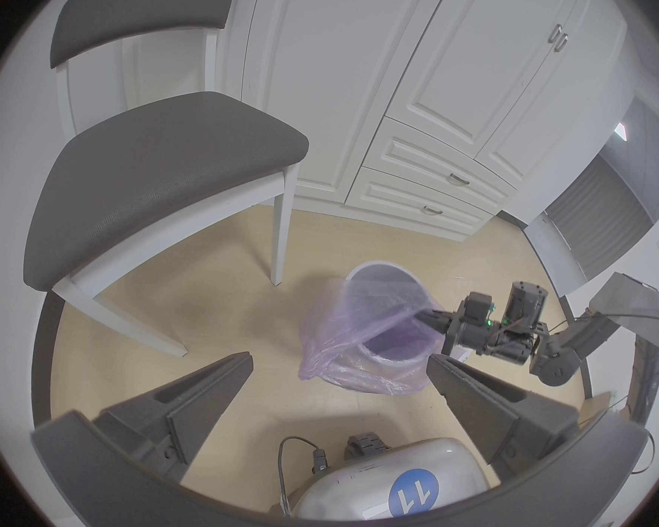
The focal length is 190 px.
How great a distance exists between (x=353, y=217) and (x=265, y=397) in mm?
735

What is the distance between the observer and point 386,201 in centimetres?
75.0

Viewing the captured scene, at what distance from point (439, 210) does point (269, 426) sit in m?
1.004

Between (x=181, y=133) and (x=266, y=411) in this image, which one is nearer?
(x=181, y=133)

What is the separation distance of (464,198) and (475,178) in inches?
4.34

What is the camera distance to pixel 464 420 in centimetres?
4.9

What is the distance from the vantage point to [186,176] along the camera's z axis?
156 millimetres

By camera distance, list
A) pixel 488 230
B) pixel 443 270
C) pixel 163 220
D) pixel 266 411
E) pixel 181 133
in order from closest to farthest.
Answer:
pixel 163 220, pixel 181 133, pixel 266 411, pixel 443 270, pixel 488 230

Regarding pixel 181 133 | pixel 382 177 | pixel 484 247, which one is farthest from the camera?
pixel 484 247

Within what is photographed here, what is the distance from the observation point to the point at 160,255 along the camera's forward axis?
1.711 ft

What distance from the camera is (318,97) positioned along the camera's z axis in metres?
0.421

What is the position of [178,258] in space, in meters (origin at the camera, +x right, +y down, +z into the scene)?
(-0.490, -0.017, 0.536)

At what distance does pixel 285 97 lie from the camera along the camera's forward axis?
414 millimetres

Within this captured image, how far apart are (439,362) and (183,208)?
0.855 ft

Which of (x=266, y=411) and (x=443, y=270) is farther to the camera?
(x=443, y=270)

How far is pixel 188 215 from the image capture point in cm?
19.4

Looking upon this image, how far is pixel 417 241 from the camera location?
0.899 m

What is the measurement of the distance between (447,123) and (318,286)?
0.677 meters

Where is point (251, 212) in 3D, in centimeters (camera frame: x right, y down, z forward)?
(-30.4, -19.7, 71.9)

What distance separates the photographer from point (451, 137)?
1.642ft

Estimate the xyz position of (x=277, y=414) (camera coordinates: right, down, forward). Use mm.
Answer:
(-134, 374, 398)

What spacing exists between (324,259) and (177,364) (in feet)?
1.816

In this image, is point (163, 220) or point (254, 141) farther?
point (254, 141)
